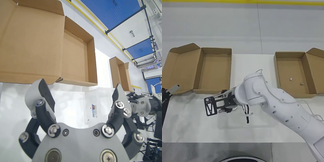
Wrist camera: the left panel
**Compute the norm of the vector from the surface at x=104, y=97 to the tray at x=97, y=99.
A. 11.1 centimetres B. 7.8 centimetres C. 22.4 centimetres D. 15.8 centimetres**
C.

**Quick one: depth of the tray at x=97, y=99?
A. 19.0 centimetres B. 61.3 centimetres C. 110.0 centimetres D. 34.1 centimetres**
D.

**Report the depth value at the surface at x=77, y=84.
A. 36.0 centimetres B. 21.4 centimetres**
A.

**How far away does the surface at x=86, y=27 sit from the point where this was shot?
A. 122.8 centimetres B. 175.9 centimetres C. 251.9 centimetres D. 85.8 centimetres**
B.

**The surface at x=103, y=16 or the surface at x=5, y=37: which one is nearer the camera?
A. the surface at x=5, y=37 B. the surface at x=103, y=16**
A.

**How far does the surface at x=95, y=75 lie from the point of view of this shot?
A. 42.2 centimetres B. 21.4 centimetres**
A.

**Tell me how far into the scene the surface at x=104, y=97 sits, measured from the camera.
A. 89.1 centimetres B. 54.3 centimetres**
B.

